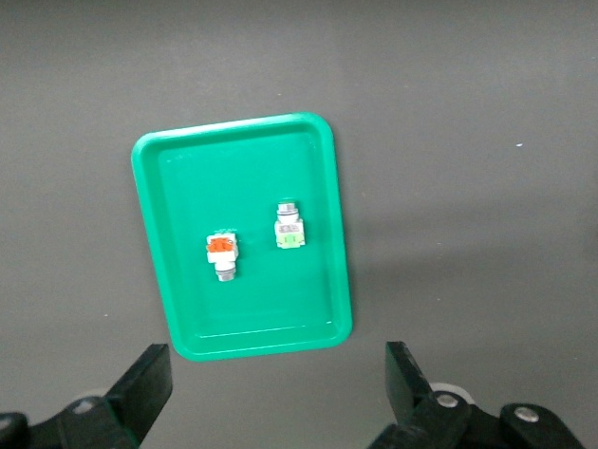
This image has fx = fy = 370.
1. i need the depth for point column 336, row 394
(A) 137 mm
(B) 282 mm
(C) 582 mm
C
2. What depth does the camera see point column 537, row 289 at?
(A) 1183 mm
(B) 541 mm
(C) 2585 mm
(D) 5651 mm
B
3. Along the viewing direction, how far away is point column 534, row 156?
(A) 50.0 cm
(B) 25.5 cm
A
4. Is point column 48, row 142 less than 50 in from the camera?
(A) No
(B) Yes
B
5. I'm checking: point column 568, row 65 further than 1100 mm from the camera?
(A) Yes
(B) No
B
